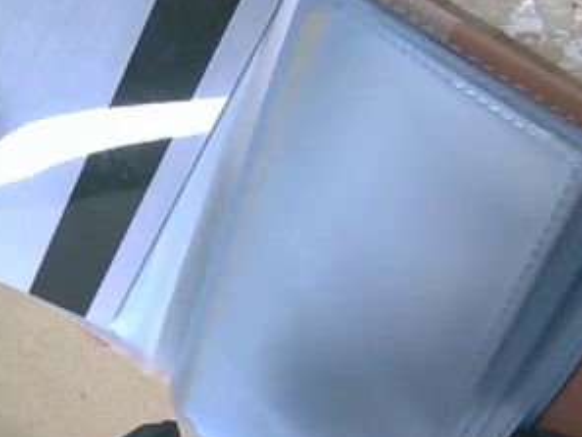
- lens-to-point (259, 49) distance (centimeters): 14.9
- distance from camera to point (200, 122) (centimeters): 15.7
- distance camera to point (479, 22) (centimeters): 13.5
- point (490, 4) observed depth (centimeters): 13.3
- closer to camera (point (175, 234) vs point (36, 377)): point (175, 234)
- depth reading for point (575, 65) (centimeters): 12.7
